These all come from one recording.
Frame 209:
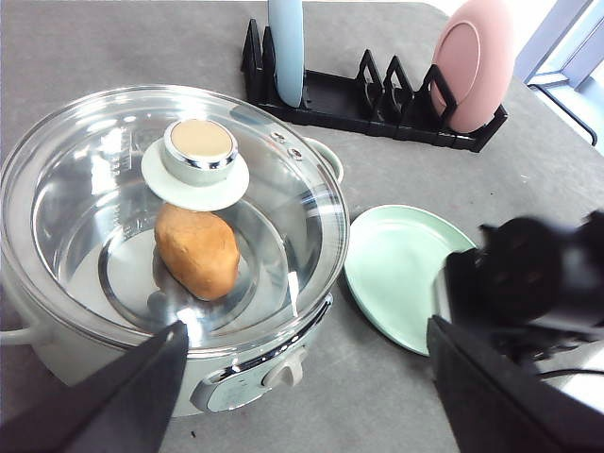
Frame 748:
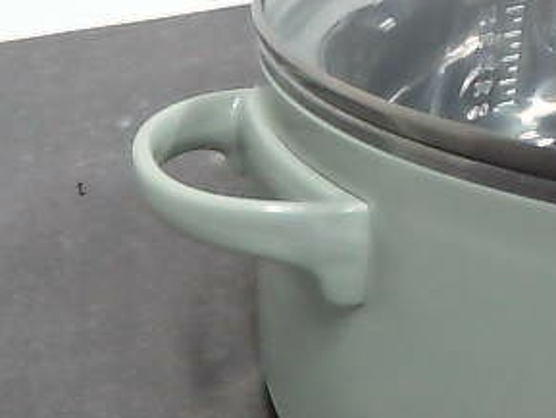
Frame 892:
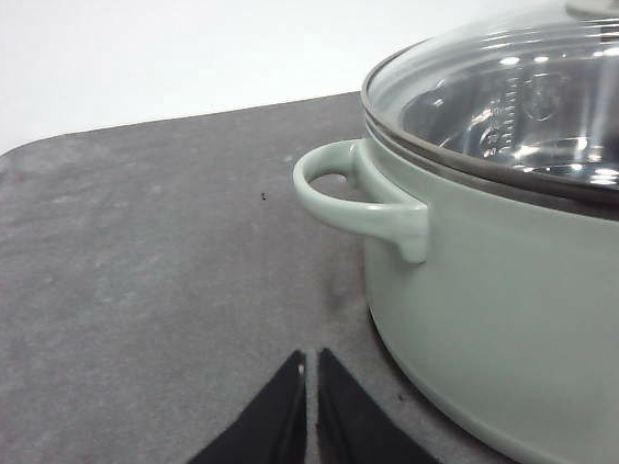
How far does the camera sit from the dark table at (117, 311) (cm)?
around 35.3 cm
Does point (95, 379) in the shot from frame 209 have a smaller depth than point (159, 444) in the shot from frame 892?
yes
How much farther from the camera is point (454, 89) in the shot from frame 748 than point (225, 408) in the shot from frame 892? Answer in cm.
5.7 cm
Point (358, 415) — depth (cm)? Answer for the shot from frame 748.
around 20.9 cm
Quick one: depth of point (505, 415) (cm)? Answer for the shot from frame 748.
around 17.5 cm
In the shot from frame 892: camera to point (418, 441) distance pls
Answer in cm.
around 23.5 cm
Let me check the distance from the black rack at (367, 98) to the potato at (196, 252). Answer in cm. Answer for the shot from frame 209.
around 45.7 cm
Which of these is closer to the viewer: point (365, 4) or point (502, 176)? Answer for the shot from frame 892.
point (502, 176)
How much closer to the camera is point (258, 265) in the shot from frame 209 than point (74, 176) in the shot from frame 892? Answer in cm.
16.5 cm
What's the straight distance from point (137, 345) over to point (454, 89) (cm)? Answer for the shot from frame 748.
around 15.4 cm
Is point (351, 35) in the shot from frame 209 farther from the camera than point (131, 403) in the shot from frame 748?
yes
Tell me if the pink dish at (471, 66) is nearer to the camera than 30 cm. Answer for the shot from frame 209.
no
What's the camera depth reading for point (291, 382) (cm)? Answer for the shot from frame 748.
around 24.2 cm
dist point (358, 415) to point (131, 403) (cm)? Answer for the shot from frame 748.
around 13.1 cm
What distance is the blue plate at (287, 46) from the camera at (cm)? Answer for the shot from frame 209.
around 50.9 cm
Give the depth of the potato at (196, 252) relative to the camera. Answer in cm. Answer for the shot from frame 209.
around 33.6 cm
